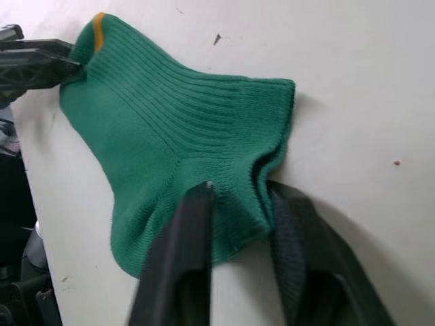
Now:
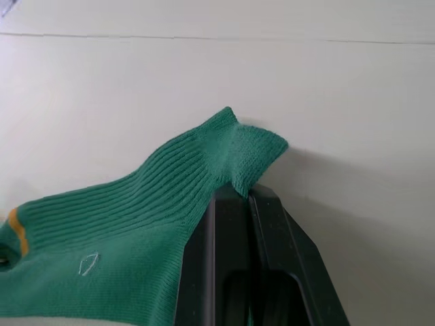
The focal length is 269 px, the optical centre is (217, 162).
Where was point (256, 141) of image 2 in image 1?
moved
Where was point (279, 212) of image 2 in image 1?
on the gripper
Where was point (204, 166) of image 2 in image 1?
moved
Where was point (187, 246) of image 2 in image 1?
on the gripper
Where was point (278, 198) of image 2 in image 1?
on the gripper
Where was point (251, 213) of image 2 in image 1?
on the gripper
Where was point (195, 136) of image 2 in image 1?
moved
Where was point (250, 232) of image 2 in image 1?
on the gripper
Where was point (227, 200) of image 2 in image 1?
on the gripper
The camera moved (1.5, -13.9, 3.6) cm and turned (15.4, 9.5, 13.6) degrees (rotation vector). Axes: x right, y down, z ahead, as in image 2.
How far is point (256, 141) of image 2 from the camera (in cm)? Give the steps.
In image 1: it moved, so can't triangulate
Estimated depth ≈ 9.5 cm
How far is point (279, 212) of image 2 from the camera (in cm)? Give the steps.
In image 1: it moves with the camera, so can't triangulate
Estimated depth ≈ 6.9 cm
